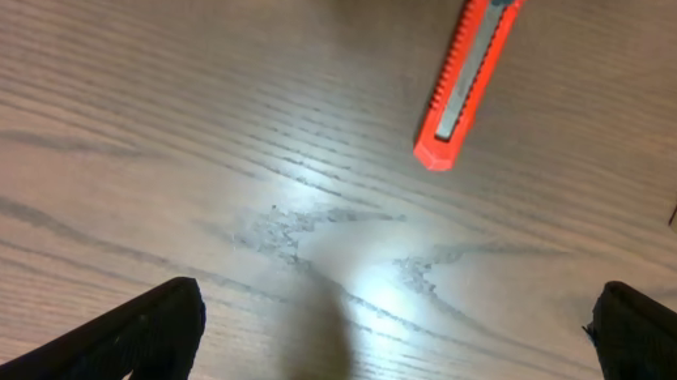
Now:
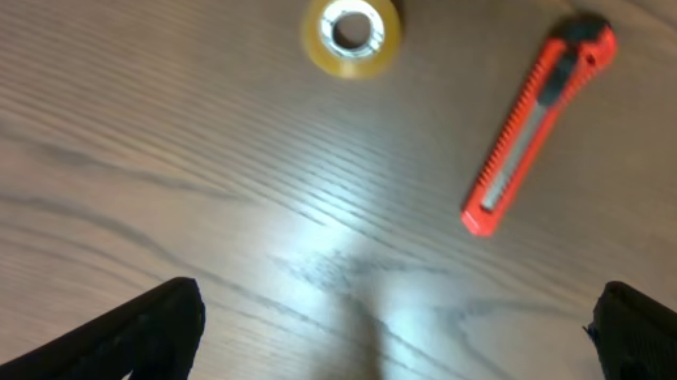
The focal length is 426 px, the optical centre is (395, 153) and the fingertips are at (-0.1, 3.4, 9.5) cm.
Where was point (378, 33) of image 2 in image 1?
out of view
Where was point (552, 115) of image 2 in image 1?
[509, 16]
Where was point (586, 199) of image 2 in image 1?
[556, 116]
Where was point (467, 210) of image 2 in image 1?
[420, 142]
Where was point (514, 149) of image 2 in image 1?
[469, 62]
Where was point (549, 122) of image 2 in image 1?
[506, 24]
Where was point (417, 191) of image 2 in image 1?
[360, 124]
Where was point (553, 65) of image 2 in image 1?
out of view
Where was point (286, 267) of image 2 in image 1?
[217, 231]
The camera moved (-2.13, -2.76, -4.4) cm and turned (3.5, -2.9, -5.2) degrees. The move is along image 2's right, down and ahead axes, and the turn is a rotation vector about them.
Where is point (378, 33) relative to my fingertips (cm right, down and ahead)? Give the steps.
Match in image 1: out of view, so can't triangulate
Estimated depth ~ 24.6 cm
Right of the camera = (x - centre x) * depth / focal length = (378 - 395) * 24.6 / 426 = -1.0 cm
Down from the camera = (y - centre y) * depth / focal length = (33 - 153) * 24.6 / 426 = -6.9 cm
Offset = (right, down, depth) - fingertips = (-1.0, -6.9, 24.6) - (-0.1, 3.4, 9.5) = (-0.9, -10.3, 15.1) cm
Is that point where the fingertips would close? no
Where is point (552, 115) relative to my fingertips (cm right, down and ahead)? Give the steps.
Match in image 1: (509, 16)
Lens distortion: small
Without the rotation = (509, 16) rotated by (-3.5, 2.9, 5.2) degrees = (541, 54)
Shift in y = 54 - 115 = -61 px
Pixels from centre = 54 - 153 = -99 px
Depth = (focal length * move down - pixels from centre * move ahead) / shift = (426 * (-2.76) - (-99) * (-4.4)) / (-61) = (-1175.76 - 435.6) / (-61) = -1611.36 / (-61) = 26.4 cm
Right of the camera = (x - centre x) * depth / focal length = (552 - 395) * 26.4 / 426 = 9.7 cm
Down from the camera = (y - centre y) * depth / focal length = (115 - 153) * 26.4 / 426 = -2.4 cm
Offset = (right, down, depth) - fingertips = (9.7, -2.4, 26.4) - (-0.1, 3.4, 9.5) = (9.8, -5.8, 16.9) cm
Is that point where the fingertips would close? no
